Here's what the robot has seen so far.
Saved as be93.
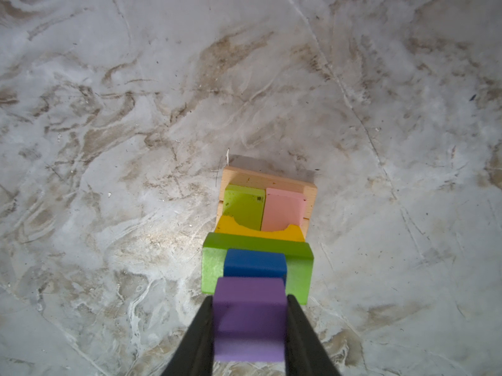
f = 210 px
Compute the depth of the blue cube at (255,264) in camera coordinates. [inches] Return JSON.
{"result_in": 4.0}

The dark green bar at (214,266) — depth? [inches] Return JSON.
{"result_in": 4.5}

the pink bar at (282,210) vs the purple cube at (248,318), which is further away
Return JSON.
{"result": "pink bar"}

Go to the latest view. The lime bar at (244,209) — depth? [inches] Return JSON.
{"result_in": 6.0}

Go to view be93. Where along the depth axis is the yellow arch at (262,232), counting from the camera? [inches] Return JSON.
{"result_in": 5.3}

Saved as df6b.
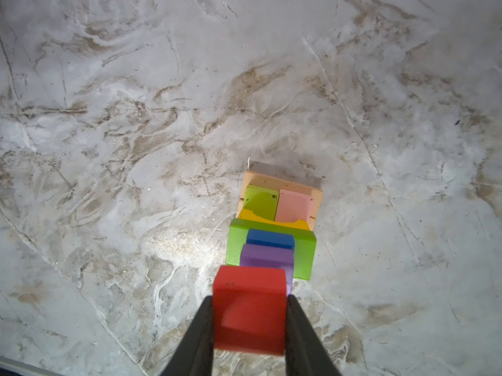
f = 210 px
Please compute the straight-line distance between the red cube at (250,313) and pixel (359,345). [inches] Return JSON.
{"result_in": 8.6}

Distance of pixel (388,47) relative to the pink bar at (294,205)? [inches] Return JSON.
{"result_in": 6.0}

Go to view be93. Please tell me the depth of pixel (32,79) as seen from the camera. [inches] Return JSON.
{"result_in": 6.6}

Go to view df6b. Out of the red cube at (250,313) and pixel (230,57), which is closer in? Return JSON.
{"result": "red cube at (250,313)"}

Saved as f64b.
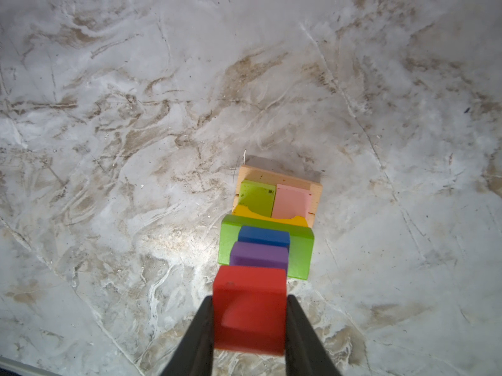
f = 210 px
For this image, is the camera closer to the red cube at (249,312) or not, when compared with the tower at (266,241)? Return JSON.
{"result": true}

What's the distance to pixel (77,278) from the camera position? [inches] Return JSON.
{"result_in": 9.9}

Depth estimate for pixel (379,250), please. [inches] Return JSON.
{"result_in": 7.9}

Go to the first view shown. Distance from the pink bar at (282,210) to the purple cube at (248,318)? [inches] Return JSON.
{"result_in": 3.1}

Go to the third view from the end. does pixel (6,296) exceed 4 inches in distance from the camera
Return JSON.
{"result": true}

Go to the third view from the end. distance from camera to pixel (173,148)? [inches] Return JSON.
{"result_in": 6.9}

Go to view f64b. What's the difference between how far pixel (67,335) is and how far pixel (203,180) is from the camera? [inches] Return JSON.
{"result_in": 2.3}

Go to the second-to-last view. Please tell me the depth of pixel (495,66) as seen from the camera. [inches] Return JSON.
{"result_in": 6.9}

